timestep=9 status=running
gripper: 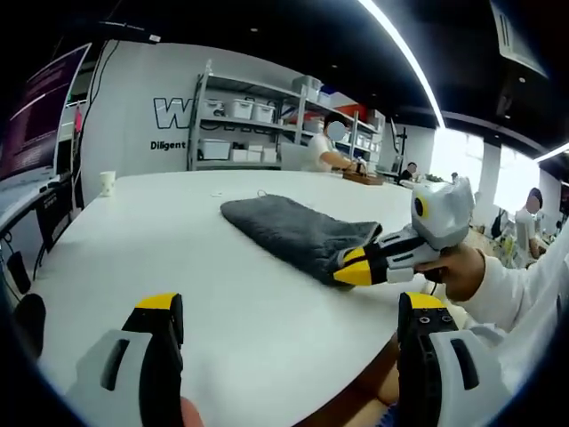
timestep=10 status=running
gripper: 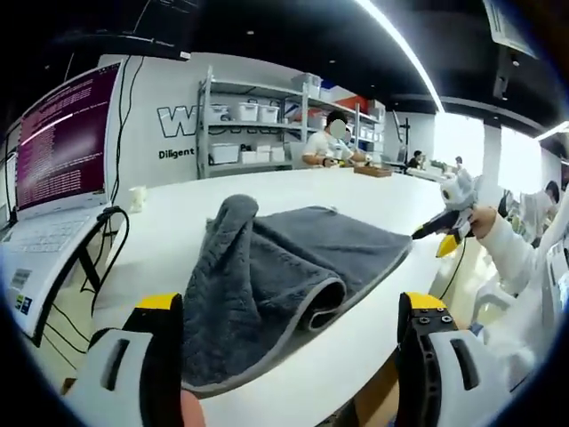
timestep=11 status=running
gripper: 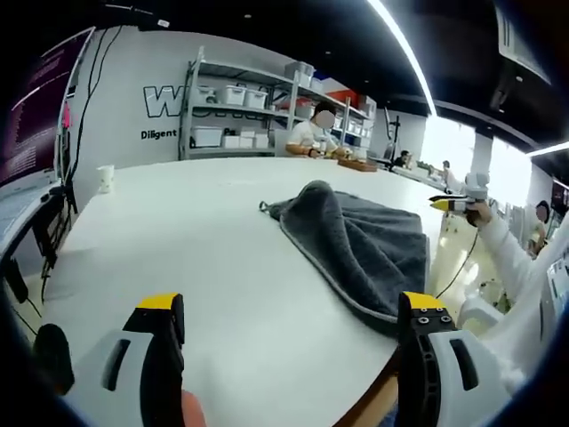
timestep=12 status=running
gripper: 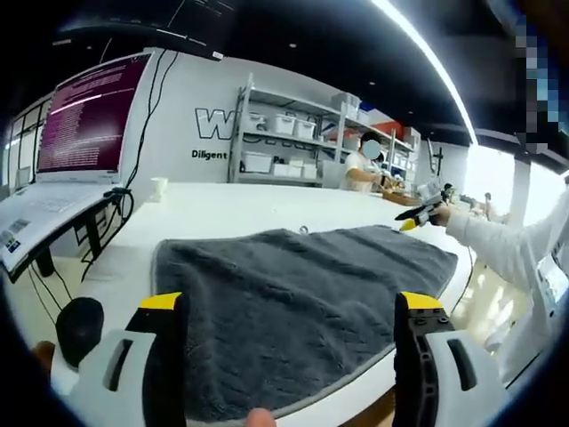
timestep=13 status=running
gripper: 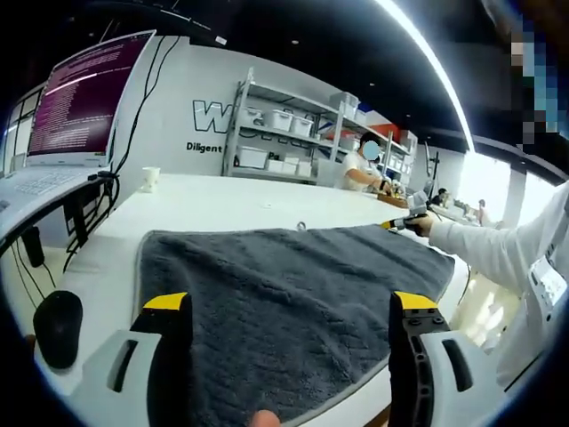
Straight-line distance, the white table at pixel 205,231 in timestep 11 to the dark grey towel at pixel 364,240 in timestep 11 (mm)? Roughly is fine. roughly 275mm
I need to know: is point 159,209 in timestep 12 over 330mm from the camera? yep
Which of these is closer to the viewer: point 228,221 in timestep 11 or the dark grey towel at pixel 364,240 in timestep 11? The dark grey towel at pixel 364,240 in timestep 11 is closest.
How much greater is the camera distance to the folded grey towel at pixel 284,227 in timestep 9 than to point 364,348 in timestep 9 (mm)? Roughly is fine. I'd say 191mm.
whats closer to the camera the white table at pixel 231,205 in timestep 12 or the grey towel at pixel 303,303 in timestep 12 The grey towel.
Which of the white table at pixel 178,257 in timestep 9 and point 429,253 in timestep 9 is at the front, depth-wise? I'd say point 429,253 in timestep 9.
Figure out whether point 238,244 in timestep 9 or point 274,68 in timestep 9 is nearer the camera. point 238,244 in timestep 9
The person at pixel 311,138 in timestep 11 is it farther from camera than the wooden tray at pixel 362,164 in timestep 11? yep
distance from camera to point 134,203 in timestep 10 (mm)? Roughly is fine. Roughly 496mm from the viewpoint.
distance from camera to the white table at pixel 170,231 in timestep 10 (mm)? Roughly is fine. Around 404mm.
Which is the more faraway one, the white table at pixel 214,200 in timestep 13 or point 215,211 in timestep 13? The white table at pixel 214,200 in timestep 13 sits farther back.
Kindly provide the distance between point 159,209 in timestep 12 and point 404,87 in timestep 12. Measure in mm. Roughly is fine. Just about 4063mm.
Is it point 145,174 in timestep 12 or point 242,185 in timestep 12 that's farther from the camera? Farther: point 145,174 in timestep 12
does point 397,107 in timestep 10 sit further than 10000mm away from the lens nope
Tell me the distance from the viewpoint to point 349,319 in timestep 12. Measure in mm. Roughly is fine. I'd estimate 200mm.
